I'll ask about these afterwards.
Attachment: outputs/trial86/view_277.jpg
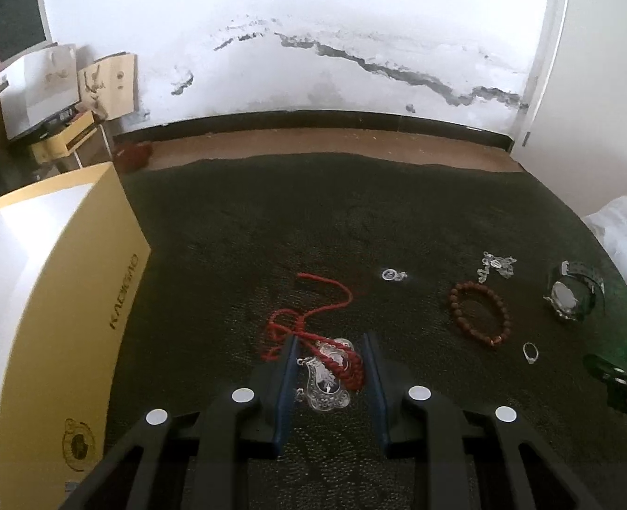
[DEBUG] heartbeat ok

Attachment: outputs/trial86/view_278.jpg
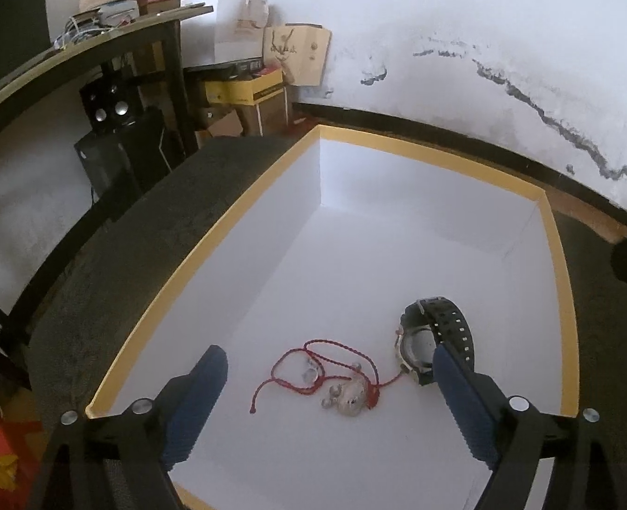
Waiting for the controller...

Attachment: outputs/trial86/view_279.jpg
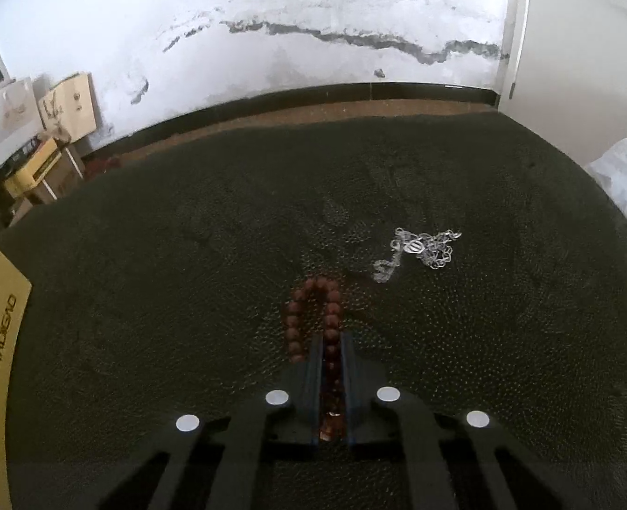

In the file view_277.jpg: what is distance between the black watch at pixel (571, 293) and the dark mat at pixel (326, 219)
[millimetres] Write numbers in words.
two hundred ninety millimetres
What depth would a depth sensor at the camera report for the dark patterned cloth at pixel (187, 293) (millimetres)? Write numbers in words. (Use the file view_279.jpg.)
one hundred seventy-one millimetres
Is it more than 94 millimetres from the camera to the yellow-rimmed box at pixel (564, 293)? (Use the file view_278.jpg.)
yep
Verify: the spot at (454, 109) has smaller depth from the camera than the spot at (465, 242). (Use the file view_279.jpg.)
nope
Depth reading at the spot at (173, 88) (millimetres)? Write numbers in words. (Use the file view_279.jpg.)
one thousand one hundred eighteen millimetres
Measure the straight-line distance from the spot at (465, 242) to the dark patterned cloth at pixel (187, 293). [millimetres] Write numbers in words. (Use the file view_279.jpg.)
one hundred eighty-nine millimetres
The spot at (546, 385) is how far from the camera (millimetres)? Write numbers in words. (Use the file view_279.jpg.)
one hundred ten millimetres
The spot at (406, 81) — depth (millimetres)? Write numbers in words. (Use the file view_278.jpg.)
one thousand two hundred twenty-six millimetres
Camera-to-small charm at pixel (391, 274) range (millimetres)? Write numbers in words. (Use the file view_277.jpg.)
two hundred fifty-one millimetres
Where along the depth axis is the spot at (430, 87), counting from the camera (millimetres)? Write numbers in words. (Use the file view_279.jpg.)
one thousand two hundred seventy-seven millimetres
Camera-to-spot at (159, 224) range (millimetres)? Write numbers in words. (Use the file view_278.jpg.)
three hundred forty-two millimetres
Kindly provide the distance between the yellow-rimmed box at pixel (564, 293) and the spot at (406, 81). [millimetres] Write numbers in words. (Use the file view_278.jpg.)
one thousand four hundred fifty-five millimetres
